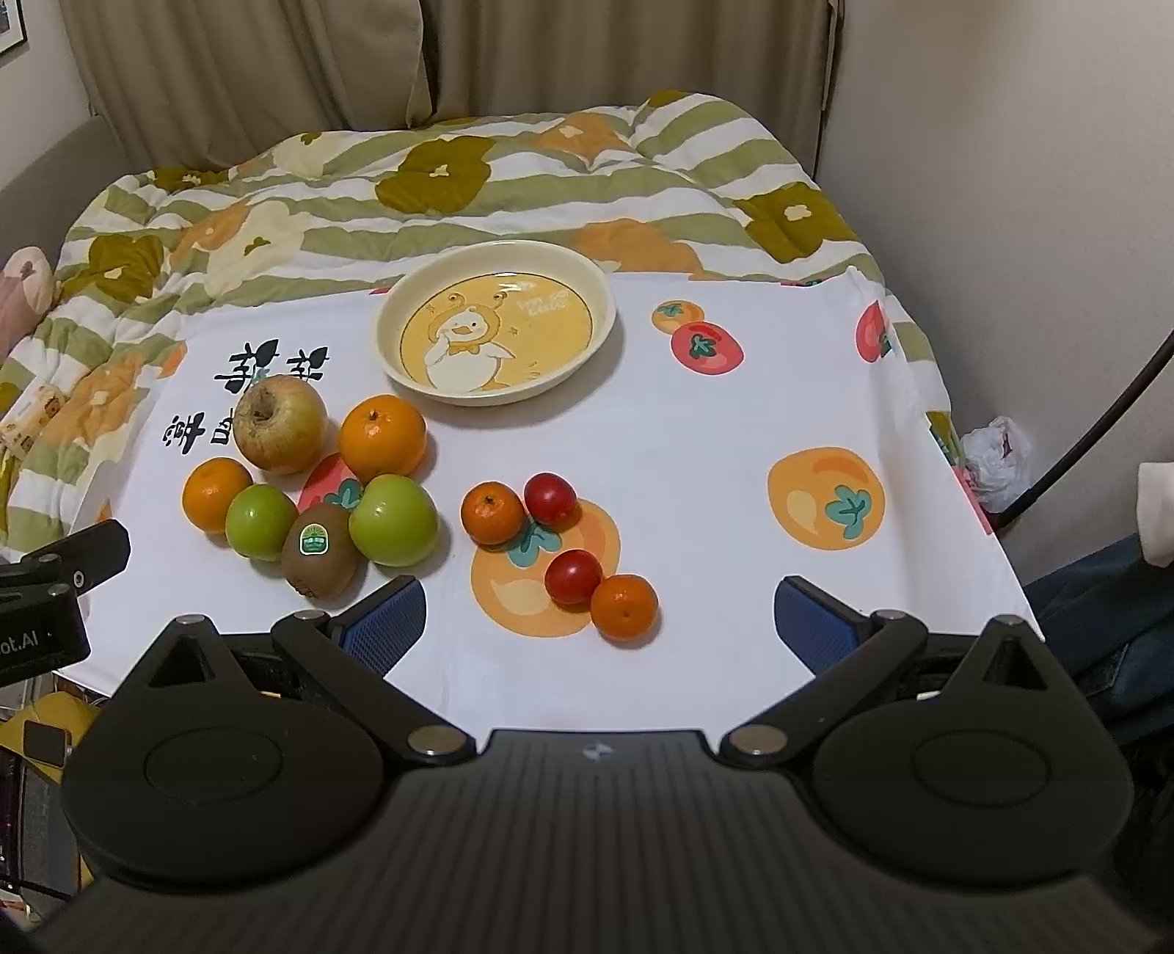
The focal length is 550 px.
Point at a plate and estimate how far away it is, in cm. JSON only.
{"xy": [495, 323], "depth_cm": 45.2}
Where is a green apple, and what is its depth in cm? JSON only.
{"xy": [393, 521], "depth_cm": 30.1}
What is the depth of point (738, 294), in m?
0.484
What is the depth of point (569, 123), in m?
1.112
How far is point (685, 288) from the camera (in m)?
0.490
